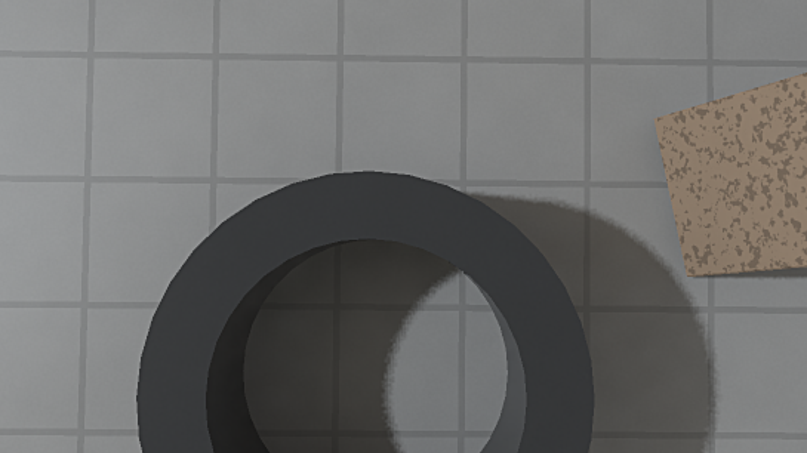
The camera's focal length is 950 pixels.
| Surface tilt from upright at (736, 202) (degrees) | 29 deg |
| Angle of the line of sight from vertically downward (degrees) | 1 deg |
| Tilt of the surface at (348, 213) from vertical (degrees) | 90 deg |
